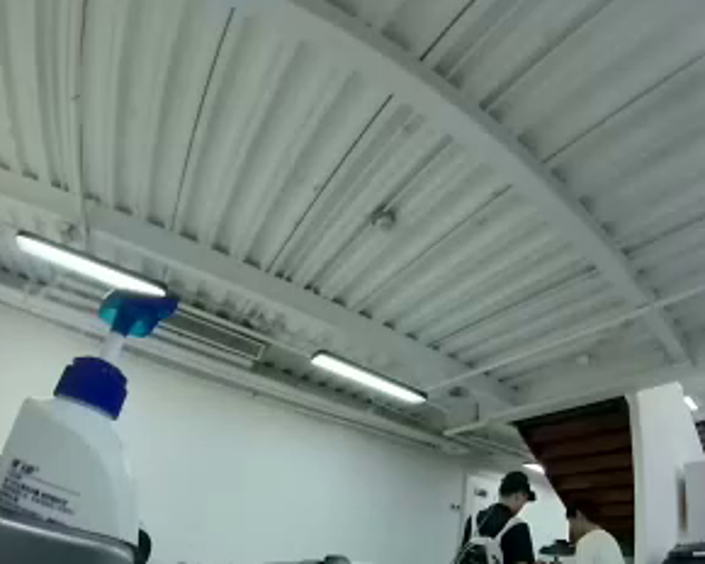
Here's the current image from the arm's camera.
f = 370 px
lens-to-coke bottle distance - Not in view
the surface at x=616, y=305 depth beyond the blue-capped white bottle at x=69, y=460 - 2.21 metres
more remote of the surface at x=32, y=195 and the surface at x=516, y=540 - The surface at x=32, y=195
